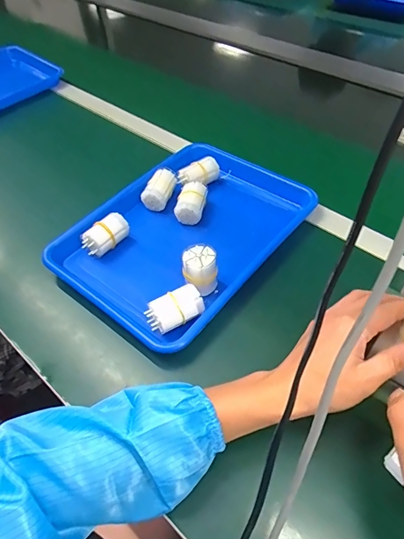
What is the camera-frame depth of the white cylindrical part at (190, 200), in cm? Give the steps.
Opposite edges: (197, 181), (184, 225)
Physical size across the line of sight ≈ 6.6 cm
Apparent size = √((197 − 184)² + (225 − 181)²) = 46 px
Focal length ≈ 400 px
Depth = focal length × physical size ÷ apparent size = 400 × 6.6 ÷ 46 = 57.4 cm
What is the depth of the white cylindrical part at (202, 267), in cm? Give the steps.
Opposite edges: (203, 244), (203, 297)
Physical size across the line of sight ≈ 6.3 cm
Apparent size = 297 − 244 = 53 px
Depth = focal length × physical size ÷ apparent size = 400 × 6.3 ÷ 53 = 47.5 cm
